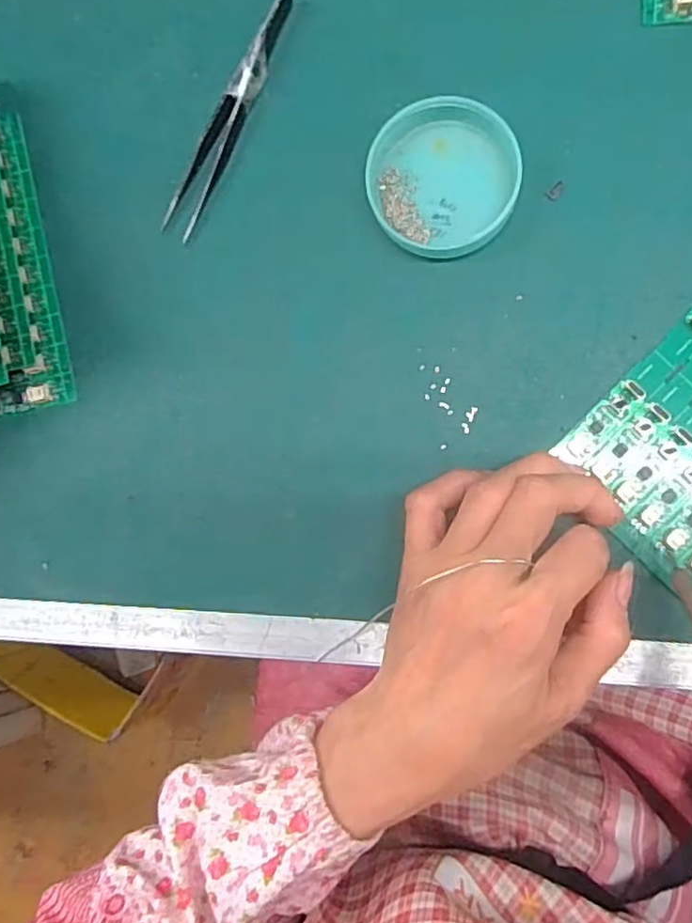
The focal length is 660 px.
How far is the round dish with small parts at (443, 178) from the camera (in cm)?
28.6
